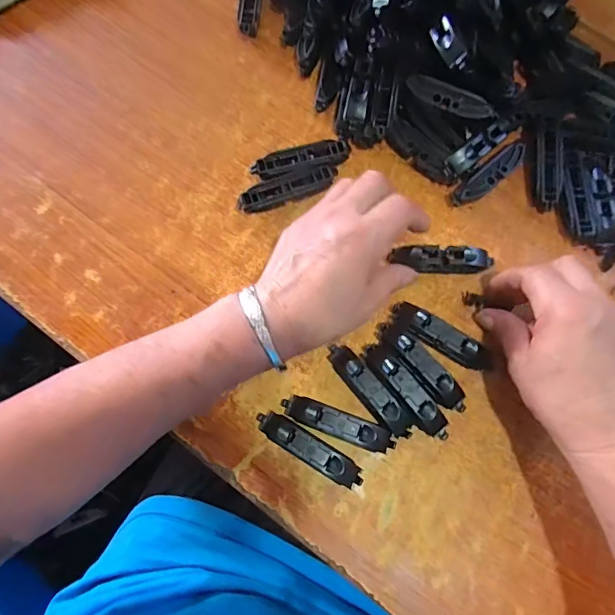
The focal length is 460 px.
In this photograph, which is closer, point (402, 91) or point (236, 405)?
point (236, 405)

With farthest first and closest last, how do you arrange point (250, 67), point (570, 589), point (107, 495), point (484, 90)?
point (107, 495) → point (250, 67) → point (484, 90) → point (570, 589)

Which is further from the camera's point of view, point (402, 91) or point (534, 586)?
point (402, 91)

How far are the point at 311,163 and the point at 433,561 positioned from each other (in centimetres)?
30.6

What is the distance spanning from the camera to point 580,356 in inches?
10.62

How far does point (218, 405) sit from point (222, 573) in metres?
0.134

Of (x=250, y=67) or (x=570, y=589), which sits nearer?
(x=570, y=589)

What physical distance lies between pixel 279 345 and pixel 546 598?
0.246 metres

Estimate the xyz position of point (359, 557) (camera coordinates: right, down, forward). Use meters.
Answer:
(0.035, 0.168, 0.312)

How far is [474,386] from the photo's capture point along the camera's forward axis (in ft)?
1.132

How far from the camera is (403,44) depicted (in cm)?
36.6

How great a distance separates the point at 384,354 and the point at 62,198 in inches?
11.38

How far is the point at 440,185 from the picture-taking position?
39.0cm

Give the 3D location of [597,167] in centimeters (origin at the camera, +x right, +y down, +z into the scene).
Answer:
(23.5, -11.4, 37.7)

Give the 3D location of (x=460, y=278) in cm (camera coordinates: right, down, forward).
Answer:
(12.2, -2.3, 37.0)

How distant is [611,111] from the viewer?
15.50 inches

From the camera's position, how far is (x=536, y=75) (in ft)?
1.314

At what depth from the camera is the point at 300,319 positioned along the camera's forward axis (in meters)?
0.283

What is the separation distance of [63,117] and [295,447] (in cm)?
33.8

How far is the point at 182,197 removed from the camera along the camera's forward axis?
1.264 feet

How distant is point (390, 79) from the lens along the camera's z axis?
0.375 metres

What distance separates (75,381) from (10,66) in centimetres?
31.9

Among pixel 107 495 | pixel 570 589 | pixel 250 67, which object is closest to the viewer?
pixel 570 589
